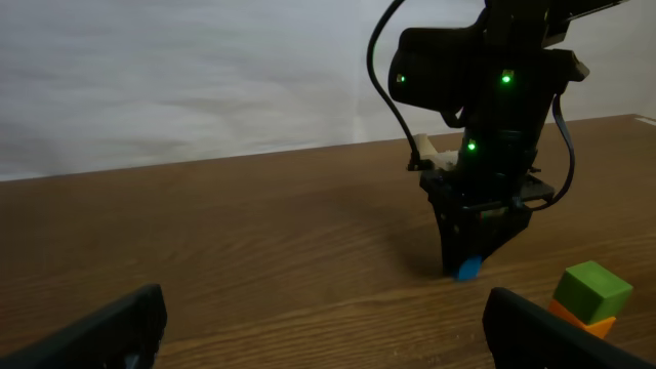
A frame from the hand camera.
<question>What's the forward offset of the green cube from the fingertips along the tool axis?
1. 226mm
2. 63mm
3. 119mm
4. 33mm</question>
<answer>3</answer>
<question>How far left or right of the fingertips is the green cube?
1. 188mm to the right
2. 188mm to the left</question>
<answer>1</answer>
